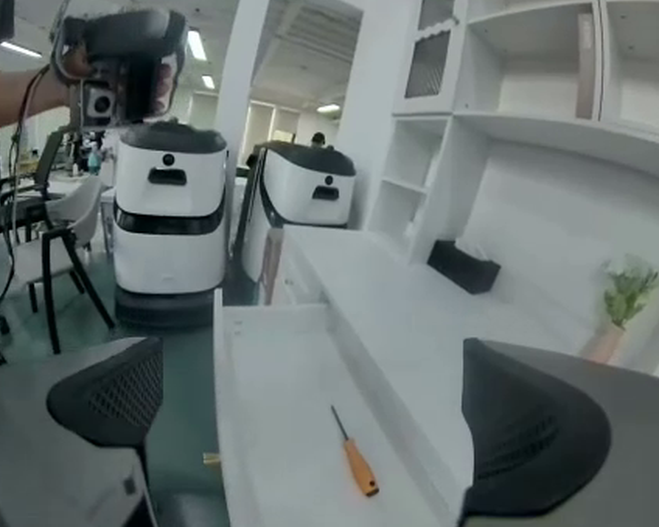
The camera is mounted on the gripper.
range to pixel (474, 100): 22.2 inches.
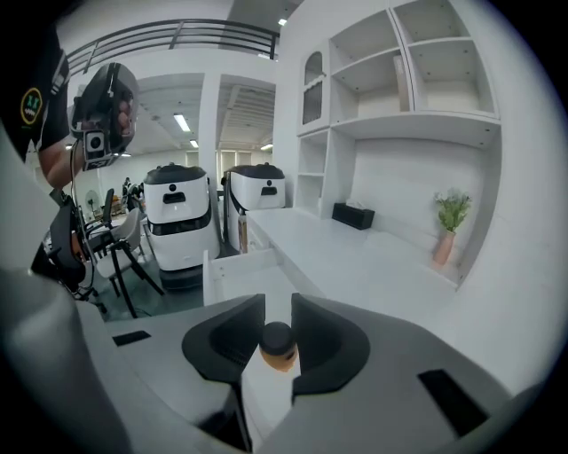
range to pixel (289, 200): 57.0 inches.
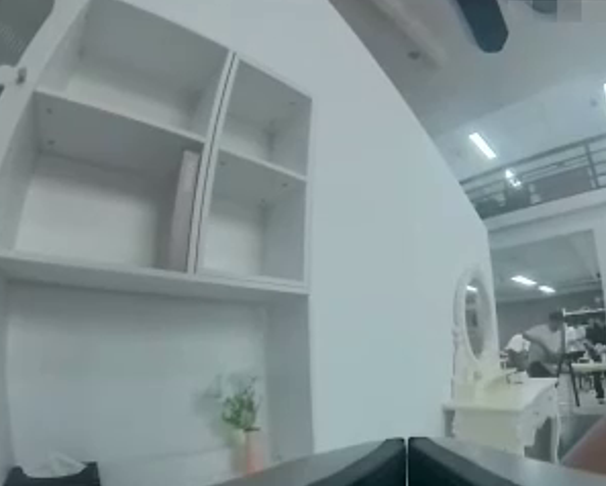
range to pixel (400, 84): 172.9 inches.
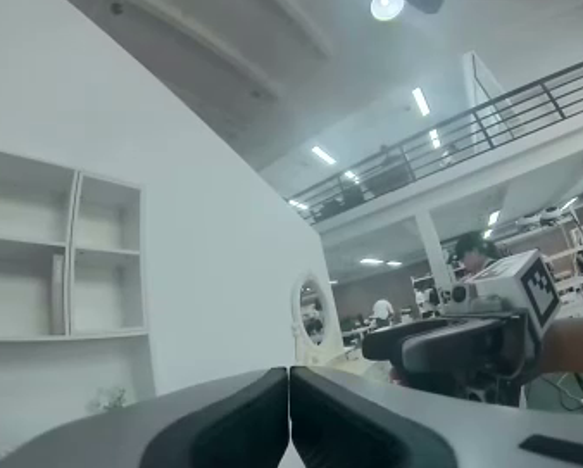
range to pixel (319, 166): 203.4 inches.
